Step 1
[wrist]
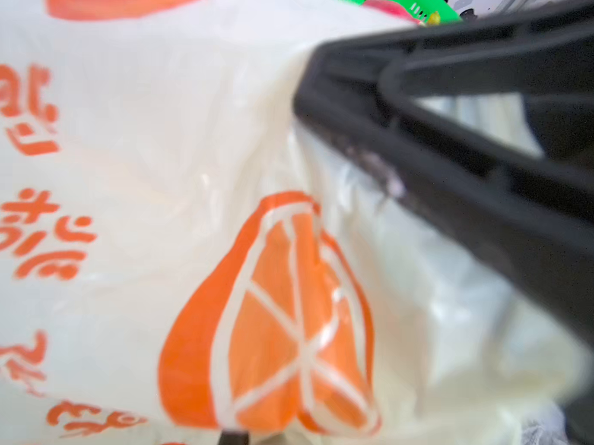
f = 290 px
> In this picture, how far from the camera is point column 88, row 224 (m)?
I'd say 0.092 metres.
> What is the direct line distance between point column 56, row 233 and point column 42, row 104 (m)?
About 0.045 metres, straight-line.
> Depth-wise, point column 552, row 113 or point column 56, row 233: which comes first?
Should be point column 552, row 113.
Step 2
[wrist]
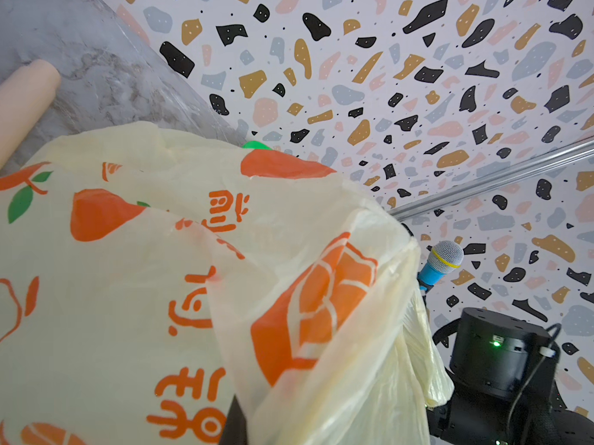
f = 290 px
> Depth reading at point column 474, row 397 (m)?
Close to 0.286 metres.
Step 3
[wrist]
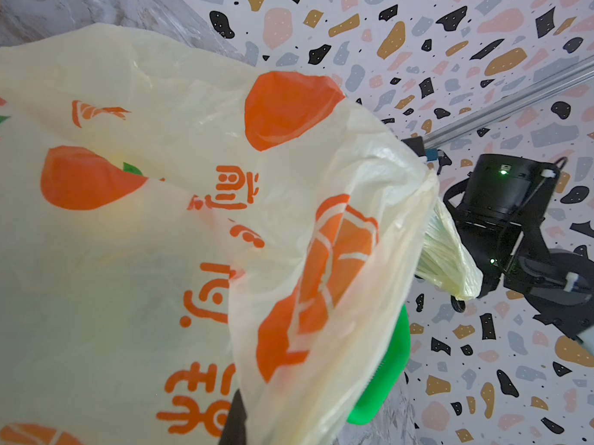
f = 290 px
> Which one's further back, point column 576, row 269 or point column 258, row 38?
Point column 258, row 38 lies farther out.
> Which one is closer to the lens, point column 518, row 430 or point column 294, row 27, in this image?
Point column 294, row 27 is nearer.
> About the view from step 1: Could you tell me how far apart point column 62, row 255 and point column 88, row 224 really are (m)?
Best guess: 0.013 metres.
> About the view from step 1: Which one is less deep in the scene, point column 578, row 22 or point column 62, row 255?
That would be point column 578, row 22.
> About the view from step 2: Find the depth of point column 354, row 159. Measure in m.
Depth: 0.714 metres.
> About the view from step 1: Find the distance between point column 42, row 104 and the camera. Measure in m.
Close to 0.096 metres.
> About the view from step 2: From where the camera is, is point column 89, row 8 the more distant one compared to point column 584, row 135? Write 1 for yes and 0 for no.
0
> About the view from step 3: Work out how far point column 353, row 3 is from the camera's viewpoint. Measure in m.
That's 0.485 metres.
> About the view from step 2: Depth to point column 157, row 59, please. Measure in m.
The camera is 0.426 metres from point column 157, row 59.
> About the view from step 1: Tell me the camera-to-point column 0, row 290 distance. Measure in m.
Maybe 0.082 metres.
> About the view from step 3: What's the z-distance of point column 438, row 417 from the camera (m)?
Around 0.704 metres.
